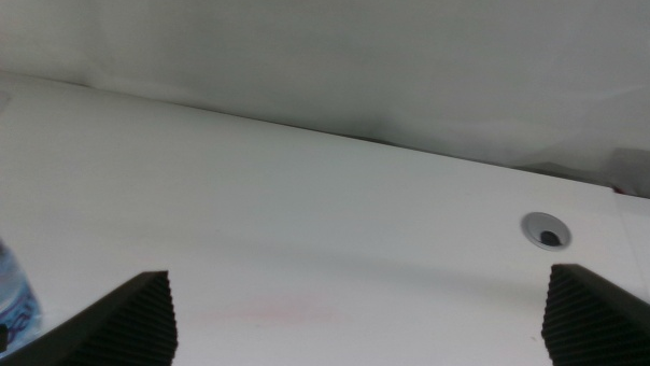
How far should the end effector advance along its axis to be level with the bottle?
[A] 0.327 metres
[B] 0.201 metres
B
right shift needed to reach the bottle?
[A] No
[B] Yes
A
In camera terms, does the TCP go up or down to point at the bottle?
[A] up
[B] down
B
